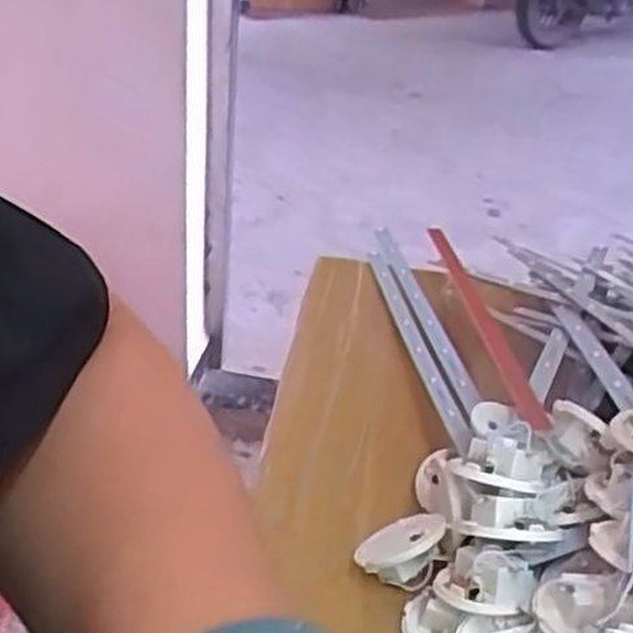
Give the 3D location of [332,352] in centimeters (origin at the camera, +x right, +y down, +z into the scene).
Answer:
(0.9, 2.0, 49.1)

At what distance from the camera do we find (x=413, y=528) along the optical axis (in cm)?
35.4

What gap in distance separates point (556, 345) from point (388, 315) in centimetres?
11.4

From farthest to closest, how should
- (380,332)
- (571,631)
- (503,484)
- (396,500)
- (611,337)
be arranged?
(380,332) → (611,337) → (396,500) → (503,484) → (571,631)

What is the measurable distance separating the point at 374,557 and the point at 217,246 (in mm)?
1352

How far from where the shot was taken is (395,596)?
1.139 feet

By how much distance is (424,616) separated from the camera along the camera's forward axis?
1.082 feet

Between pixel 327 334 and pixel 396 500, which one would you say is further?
pixel 327 334

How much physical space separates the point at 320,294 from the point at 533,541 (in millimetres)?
263

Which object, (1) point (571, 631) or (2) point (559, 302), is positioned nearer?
(1) point (571, 631)

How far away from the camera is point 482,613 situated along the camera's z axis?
310 millimetres

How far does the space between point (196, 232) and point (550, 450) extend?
4.266 feet

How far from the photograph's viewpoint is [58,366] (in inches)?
10.71

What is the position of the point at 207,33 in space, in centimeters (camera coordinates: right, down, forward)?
(-16.2, -41.9, 138.1)

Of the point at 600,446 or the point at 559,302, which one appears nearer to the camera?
the point at 600,446

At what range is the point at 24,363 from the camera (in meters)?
0.266

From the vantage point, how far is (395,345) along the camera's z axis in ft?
1.598

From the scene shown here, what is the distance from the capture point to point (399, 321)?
50.4 cm

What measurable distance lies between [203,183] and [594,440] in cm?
129.8

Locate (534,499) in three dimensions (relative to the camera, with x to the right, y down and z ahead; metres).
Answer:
(0.081, 0.067, 0.328)

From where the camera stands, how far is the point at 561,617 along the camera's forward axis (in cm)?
29.4

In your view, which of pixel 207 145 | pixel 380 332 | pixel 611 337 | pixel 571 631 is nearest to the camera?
pixel 571 631

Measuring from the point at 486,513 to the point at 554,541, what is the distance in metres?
0.026
